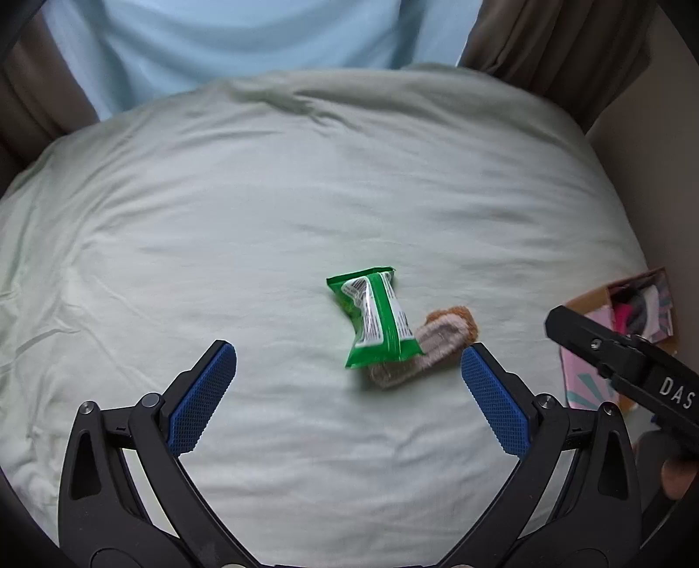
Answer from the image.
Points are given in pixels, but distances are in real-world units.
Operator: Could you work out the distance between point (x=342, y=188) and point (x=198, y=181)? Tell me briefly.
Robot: Roughly 232 mm in a straight line.
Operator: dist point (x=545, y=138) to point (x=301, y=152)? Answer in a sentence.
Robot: I get 584 mm.
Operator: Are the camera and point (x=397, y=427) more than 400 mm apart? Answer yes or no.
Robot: No.
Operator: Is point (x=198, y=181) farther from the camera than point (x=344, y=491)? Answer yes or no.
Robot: Yes.
